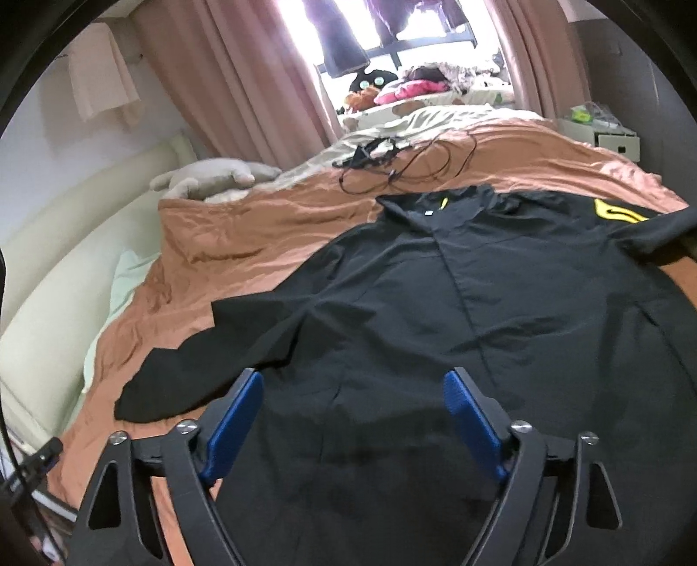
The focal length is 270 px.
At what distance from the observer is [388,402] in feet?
0.74

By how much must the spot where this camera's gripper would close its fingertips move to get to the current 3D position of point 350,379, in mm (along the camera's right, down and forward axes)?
(-4, 44, 139)

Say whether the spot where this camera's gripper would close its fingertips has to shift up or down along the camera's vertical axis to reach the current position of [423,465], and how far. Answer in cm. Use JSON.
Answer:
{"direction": "down", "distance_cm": 9.0}

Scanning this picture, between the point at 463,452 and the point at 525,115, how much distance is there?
3.577 ft

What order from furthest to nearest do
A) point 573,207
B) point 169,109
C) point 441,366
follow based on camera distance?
point 169,109, point 573,207, point 441,366

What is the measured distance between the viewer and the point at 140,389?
36.8 cm

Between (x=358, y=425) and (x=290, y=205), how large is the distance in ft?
2.05

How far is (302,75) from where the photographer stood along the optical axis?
1032 mm

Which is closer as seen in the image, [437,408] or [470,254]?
[437,408]

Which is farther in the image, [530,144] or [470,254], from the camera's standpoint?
[530,144]

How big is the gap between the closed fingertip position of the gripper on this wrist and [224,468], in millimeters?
77

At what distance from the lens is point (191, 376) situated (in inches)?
14.51

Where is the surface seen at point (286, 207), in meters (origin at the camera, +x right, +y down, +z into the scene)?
(-0.182, -0.253, 0.694)

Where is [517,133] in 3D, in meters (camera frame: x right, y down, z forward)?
(0.458, -0.463, 0.539)

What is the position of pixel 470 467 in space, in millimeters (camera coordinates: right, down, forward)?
(86, 123, 155)

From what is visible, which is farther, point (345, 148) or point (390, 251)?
point (345, 148)

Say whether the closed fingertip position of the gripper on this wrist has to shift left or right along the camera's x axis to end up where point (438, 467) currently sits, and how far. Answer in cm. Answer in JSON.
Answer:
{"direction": "right", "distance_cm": 6.3}

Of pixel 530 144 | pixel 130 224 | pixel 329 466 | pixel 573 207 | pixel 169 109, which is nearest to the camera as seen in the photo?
pixel 329 466

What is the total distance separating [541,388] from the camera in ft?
0.58

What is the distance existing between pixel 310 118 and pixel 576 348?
152.0cm

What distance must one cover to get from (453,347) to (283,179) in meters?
1.10

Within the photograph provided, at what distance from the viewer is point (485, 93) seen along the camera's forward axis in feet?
3.48

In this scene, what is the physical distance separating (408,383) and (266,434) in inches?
5.88

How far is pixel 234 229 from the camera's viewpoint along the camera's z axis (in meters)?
0.73

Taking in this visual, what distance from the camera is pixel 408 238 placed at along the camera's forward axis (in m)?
0.42

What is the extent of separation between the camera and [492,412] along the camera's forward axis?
0.254ft

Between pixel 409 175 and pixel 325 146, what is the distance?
936 mm
